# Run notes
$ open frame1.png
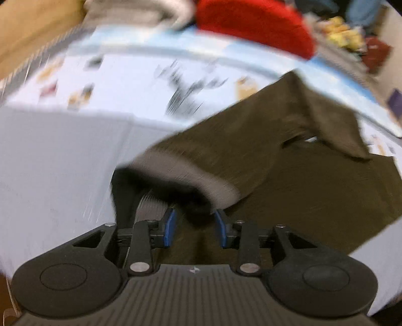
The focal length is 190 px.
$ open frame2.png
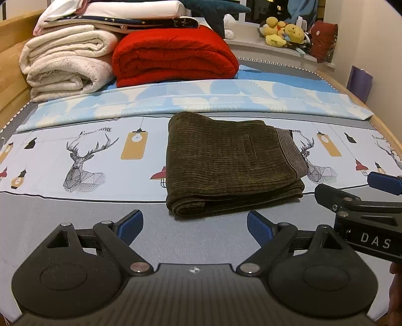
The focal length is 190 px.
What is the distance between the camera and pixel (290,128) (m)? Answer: 0.587 m
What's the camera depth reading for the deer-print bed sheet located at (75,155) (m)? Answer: 0.463 m
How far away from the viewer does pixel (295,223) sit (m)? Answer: 0.338 m
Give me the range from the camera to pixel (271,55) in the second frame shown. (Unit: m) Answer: 1.174 m
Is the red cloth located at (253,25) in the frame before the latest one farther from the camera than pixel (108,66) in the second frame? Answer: nope
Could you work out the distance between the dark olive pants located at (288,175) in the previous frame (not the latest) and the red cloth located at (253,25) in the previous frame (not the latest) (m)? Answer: 0.730 m
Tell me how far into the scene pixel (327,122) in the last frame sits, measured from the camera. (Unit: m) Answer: 0.637 m
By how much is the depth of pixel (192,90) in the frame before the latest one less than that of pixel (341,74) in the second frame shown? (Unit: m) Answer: 0.610 m
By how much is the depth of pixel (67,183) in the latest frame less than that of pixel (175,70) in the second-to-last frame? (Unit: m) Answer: 0.119 m
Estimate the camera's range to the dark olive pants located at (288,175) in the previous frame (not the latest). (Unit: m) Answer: 0.323 m
